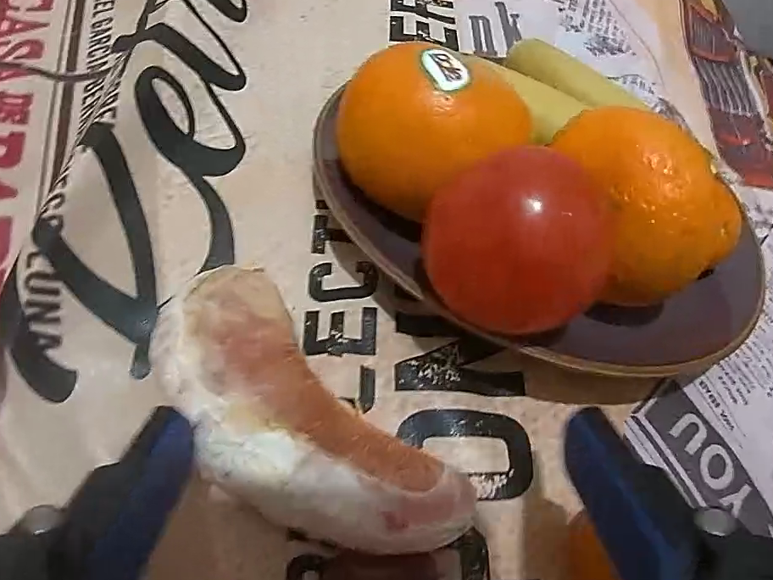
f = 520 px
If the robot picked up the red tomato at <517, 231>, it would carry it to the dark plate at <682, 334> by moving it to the right in the frame.
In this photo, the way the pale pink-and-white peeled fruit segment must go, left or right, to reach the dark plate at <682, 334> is right.
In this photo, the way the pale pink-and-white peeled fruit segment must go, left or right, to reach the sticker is right.
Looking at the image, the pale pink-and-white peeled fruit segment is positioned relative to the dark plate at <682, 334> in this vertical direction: down.
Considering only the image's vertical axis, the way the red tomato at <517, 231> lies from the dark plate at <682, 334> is up.
